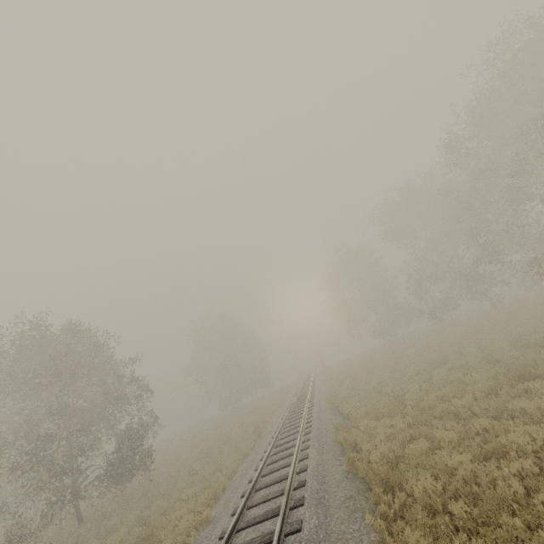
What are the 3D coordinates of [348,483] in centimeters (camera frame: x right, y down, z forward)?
(218, 597, 769)

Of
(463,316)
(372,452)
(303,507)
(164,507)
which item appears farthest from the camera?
(463,316)

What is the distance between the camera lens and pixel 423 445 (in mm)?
8133

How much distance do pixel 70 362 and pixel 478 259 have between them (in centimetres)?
3103

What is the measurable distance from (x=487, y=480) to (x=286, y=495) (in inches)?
193

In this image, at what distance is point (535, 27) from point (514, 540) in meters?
26.3

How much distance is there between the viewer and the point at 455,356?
16.9 meters

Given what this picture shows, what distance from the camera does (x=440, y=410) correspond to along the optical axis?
9727 mm

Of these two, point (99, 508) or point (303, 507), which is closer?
point (303, 507)

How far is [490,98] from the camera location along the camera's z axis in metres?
18.8

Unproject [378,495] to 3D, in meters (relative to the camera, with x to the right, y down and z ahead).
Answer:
(2.65, 5.57, 6.77)

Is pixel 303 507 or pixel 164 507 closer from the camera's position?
pixel 303 507

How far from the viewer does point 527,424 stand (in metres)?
7.32

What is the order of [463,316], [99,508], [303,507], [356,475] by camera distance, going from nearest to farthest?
[303,507] → [356,475] → [99,508] → [463,316]

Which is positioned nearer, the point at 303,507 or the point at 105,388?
the point at 303,507

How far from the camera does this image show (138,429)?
64.5 feet

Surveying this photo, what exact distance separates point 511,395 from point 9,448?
24.4 meters

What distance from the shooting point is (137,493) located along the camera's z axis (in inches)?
697

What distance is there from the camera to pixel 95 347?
1923 cm

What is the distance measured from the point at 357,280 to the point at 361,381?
22.3 metres

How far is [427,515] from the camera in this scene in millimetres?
5777
